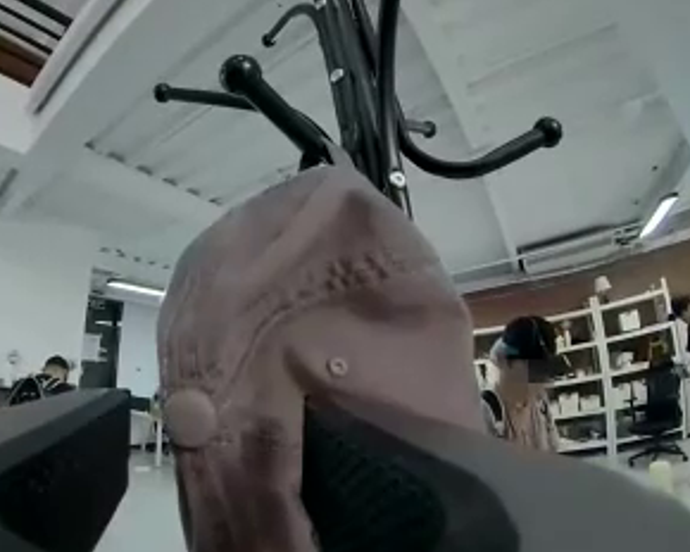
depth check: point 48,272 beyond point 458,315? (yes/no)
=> yes
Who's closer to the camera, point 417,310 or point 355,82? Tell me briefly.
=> It looks like point 417,310 is nearer.
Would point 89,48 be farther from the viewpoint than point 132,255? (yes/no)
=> no
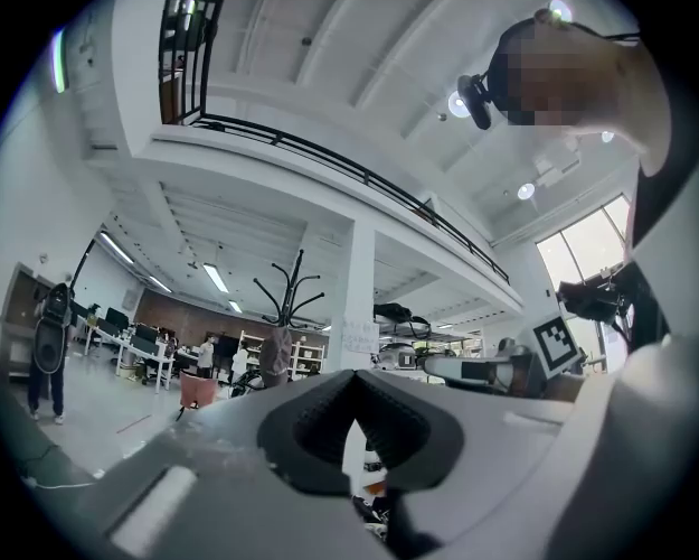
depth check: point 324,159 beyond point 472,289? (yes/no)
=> no
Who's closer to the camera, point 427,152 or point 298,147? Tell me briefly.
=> It looks like point 298,147 is nearer.
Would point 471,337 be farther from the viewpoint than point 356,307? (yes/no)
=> yes
